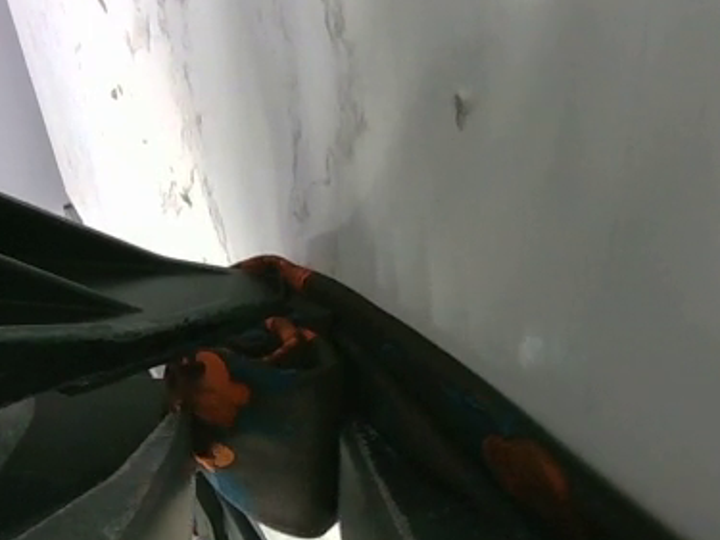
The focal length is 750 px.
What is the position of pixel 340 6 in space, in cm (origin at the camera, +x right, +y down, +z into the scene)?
(-0.3, -4.0, 11.9)

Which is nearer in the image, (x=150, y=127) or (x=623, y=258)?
(x=623, y=258)

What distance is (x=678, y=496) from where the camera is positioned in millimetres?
86

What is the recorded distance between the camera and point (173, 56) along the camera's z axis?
20.8 centimetres

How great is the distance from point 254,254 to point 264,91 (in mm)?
55

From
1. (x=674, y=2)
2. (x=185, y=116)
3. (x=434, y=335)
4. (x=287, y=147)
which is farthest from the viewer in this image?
(x=185, y=116)

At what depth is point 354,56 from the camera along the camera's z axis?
0.12m

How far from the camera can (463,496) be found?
11.4cm

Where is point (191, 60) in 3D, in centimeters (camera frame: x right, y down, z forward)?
(-4.4, -5.4, 19.5)

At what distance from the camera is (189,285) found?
0.525 ft

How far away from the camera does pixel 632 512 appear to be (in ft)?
0.31

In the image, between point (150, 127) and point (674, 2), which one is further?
point (150, 127)

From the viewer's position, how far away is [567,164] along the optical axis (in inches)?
3.39

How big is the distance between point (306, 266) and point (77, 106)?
0.951 feet

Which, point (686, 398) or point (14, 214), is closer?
point (686, 398)

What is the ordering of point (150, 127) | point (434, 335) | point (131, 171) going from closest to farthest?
point (434, 335), point (150, 127), point (131, 171)

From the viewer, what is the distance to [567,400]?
0.10m

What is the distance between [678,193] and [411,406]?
2.52 inches

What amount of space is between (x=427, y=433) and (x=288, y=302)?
0.05 metres

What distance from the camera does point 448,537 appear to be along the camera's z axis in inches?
3.33

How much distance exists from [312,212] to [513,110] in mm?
70

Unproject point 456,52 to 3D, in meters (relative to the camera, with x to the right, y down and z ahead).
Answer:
(0.012, -0.027, 0.097)

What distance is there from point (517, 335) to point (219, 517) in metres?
0.33
